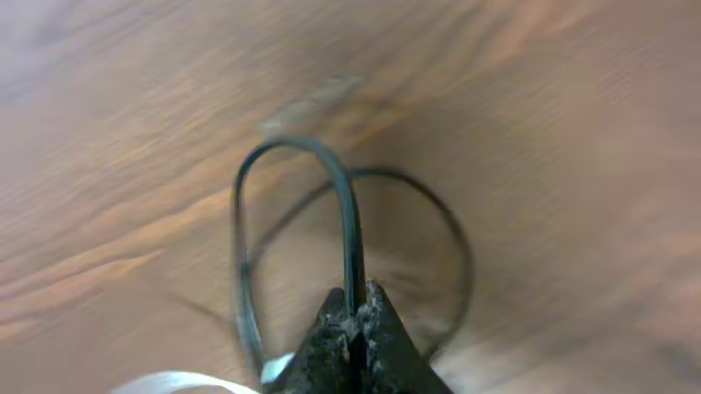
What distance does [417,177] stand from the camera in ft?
0.740

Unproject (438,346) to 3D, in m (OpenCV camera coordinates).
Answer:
(0.052, 0.085, 0.199)

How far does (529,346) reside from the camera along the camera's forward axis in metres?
0.191

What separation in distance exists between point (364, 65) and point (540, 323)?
0.197m

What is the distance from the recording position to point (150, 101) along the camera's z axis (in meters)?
0.283

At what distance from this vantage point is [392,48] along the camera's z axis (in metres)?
0.252

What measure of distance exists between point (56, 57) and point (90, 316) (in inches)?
9.26

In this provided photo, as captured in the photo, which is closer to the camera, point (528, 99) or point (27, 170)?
point (528, 99)

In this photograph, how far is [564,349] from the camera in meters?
0.187

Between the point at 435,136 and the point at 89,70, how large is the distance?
0.980 ft

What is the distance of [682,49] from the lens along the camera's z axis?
21.4 cm

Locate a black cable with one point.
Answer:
(349,236)

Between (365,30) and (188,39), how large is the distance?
147mm

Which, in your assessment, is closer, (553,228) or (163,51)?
(553,228)

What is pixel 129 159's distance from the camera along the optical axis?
0.273m

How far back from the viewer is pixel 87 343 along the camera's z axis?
0.241 m

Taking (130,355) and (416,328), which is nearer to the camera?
(416,328)

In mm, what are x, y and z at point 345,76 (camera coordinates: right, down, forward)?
(-1, -85, 254)
